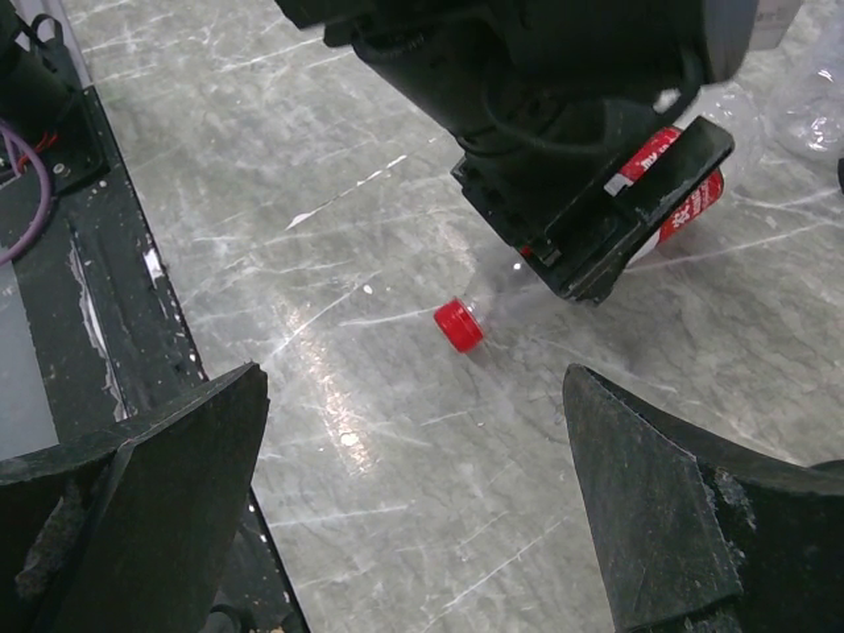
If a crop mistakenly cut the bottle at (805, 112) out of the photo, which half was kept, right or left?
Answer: Left.
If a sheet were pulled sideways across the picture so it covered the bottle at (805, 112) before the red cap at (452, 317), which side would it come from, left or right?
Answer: Right.
